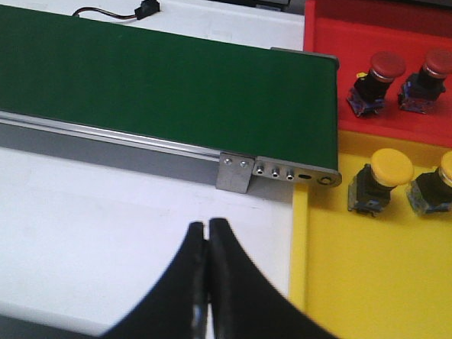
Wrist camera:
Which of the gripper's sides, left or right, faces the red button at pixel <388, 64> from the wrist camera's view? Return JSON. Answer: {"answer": "right"}
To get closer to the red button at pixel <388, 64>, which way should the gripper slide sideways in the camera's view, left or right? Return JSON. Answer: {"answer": "right"}
